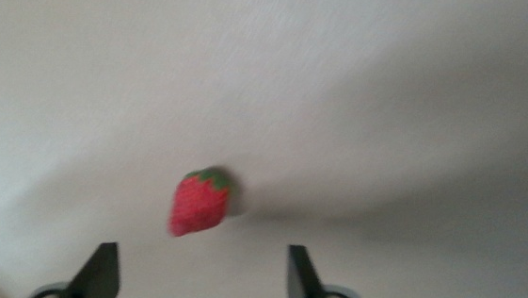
tool-frame up/down offset to the small red strawberry: Up 1.9 cm
fingers to the small red strawberry forward along the approach axis: 3.8 cm
end effector lateral offset to the small red strawberry: Left 0.3 cm
